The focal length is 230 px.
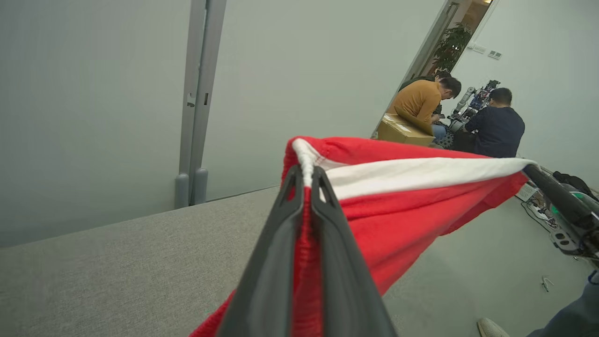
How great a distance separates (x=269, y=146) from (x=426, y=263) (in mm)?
563

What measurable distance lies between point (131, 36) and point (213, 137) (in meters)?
0.304

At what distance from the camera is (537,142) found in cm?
184.9

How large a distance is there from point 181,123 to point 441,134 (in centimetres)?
213.5

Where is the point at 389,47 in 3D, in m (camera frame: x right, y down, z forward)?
(0.332, -0.428, 0.834)

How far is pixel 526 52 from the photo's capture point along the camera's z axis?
6.160 feet

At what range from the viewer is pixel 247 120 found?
691 millimetres

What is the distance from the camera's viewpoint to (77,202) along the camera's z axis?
51.5cm

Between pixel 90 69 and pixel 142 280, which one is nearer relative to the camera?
pixel 142 280

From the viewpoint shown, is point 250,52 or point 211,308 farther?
point 250,52

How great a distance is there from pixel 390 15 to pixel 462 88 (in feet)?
6.705

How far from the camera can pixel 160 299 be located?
288 mm

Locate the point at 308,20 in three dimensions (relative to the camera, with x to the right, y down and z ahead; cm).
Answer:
(2.4, -38.4, 60.5)

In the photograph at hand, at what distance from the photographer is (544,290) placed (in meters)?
0.987

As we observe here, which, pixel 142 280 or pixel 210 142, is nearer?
pixel 142 280

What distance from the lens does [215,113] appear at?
60.8 cm

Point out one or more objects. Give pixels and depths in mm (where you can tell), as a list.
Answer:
- cardboard box [402, 133]: 1076 mm
- shoe [491, 327]
- garment [402, 211]

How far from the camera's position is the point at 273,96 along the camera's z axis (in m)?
0.690
